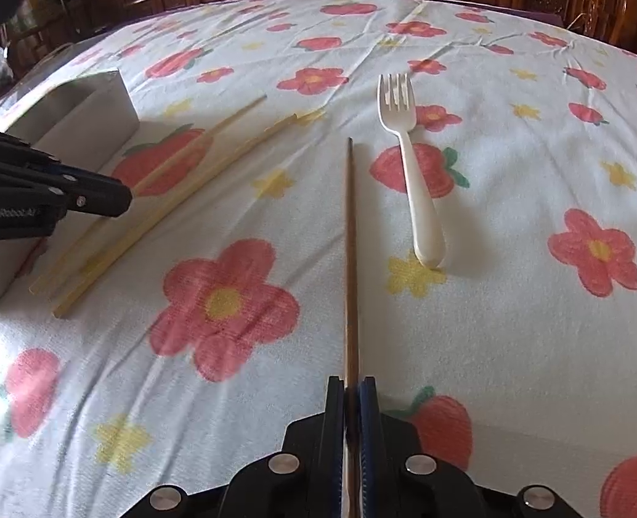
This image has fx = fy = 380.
The estimated depth of the tray at (70, 121) from the camera is 0.212 meters.
For the surface at (340, 184) versus the surface at (130, 425), the deeper object is the surface at (340, 184).
The distance between the camera and the white plastic fork at (415, 171) comes out to 0.192 meters.
The distance between the camera and the dark brown chopstick at (352, 251) comes out to 0.167 meters.
In this image, the depth of the surface at (575, 89) is roughly 0.264 meters.
Measured from the camera, the farther of the surface at (285, 92) and the surface at (573, 136) is the surface at (285, 92).
Between the surface at (368, 92) and the surface at (169, 457), the one closer to the camera is the surface at (169, 457).
